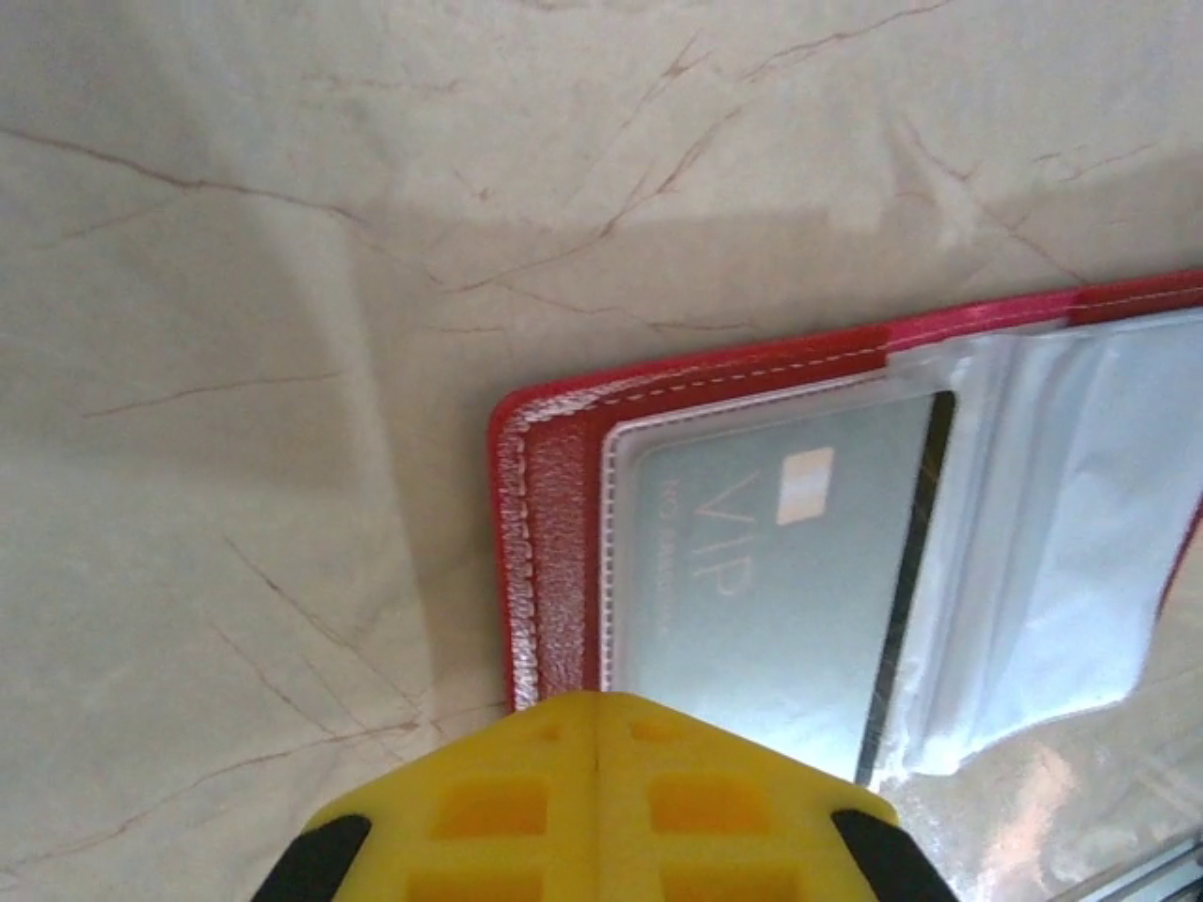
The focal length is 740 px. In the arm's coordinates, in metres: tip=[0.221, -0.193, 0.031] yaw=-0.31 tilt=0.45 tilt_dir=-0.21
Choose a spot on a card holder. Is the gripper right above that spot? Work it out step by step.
Card holder: at (549, 564)
Going straight down, the gripper lands at: (558, 674)
Error right in the image ≈ 0.000 m
Error up in the image ≈ 0.018 m
Image right, in the arm's axes = (cos(yaw), sin(yaw)) = (cos(-0.31), sin(-0.31)) = (0.952, -0.305)
Image up, in the arm's axes = (-sin(yaw), cos(yaw)) = (0.305, 0.952)
Move = error right × image right + error up × image up = 0.000 × (0.952, -0.305) + 0.018 × (0.305, 0.952) = (0.005, 0.017) m
Goal = tip + move = (0.221, -0.193) + (0.005, 0.017) = (0.226, -0.176) m
Length of the move = √(0.005² + 0.017²) = 0.018 m
Lined up (within 0.02 m)? 0.018 < 0.02, so yes
